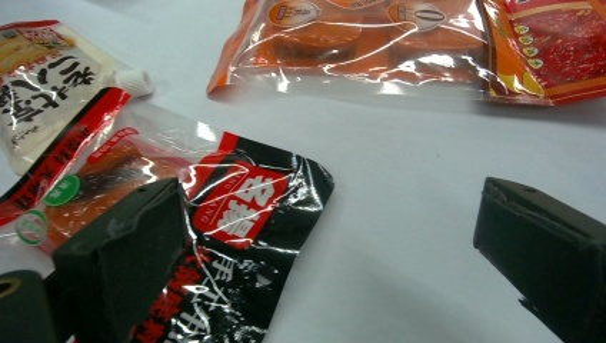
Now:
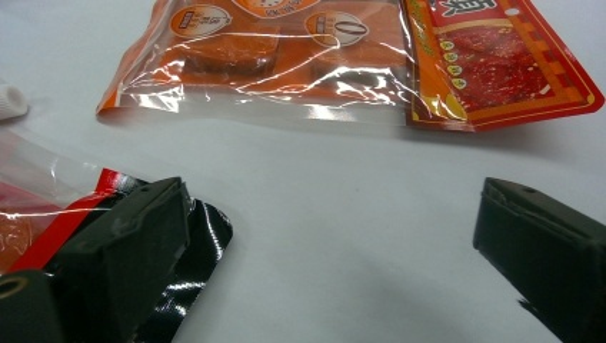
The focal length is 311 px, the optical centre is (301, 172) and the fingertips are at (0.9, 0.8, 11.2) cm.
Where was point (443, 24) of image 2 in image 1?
[517, 10]
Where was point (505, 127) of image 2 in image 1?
[583, 101]
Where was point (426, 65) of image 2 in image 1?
[502, 47]
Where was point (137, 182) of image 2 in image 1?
[251, 143]
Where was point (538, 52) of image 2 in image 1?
out of view
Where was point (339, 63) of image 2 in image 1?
[419, 47]
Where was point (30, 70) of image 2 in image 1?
[151, 59]
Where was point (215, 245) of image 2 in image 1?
[317, 197]
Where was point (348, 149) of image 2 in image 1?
[428, 121]
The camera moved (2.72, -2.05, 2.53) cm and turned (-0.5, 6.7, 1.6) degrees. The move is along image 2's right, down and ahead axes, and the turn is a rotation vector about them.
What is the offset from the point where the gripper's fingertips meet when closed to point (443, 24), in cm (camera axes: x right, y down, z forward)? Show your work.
Match in image 1: (517, 10)
Lens distortion: small
Without the rotation = (517, 10) rotated by (0.5, -6.7, -1.6) degrees = (464, 13)
Parallax in x = 464 − 443 = 21 px
Pixels from centre = 464 − 301 = 163 px
Depth = (focal length × move right − pixels from centre × move ahead) ÷ parallax = (311 × 2.72 − 163 × 2.53) ÷ 21 = (845.92 − 412.39) ÷ 21 = 433.53 ÷ 21 = 20.6 cm
Right of the camera = (x − centre x) × depth ÷ focal length = (443 − 301) × 20.6 ÷ 311 = 9.4 cm
Down from the camera = (y − centre y) × depth ÷ focal length = (24 − 172) × 20.6 ÷ 311 = -9.8 cm
Offset = (right, down, depth) − fingertips = (9.4, -9.8, 20.6) − (0.9, 0.8, 11.2) = (8.5, -10.6, 9.4) cm
Would closing now pinch that exact spot? no
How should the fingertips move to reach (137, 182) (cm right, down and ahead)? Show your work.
Match in image 1: (251, 143)
Lens distortion: small
Without the rotation = (251, 143) rotated by (0.5, -6.7, -1.6) degrees = (212, 141)
Parallax in x = 212 − 137 = 75 px
Pixels from centre = 212 − 301 = -89 px
Depth = (focal length × move right − pixels from centre × move ahead) ÷ parallax = (311 × 2.72 − (-89) × 2.53) ÷ 75 = (845.92 − (-225.17)) ÷ 75 = 1071.09 ÷ 75 = 14.3 cm
Right of the camera = (x − centre x) × depth ÷ focal length = (137 − 301) × 14.3 ÷ 311 = -7.5 cm
Down from the camera = (y − centre y) × depth ÷ focal length = (182 − 172) × 14.3 ÷ 311 = 0.5 cm
Offset = (right, down, depth) − fingertips = (-7.5, 0.5, 14.3) − (0.9, 0.8, 11.2) = (-8.4, -0.3, 3.1) cm
Would closing now pinch that exact spot? no
